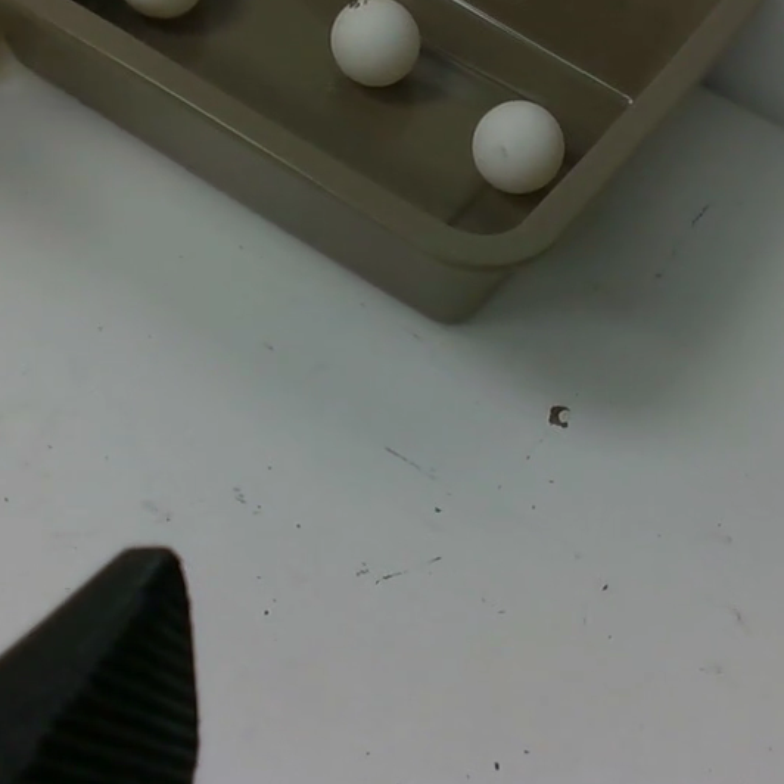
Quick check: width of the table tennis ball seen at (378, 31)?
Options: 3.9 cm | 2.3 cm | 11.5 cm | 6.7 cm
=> 3.9 cm
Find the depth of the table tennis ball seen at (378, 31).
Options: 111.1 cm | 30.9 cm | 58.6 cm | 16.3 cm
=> 58.6 cm
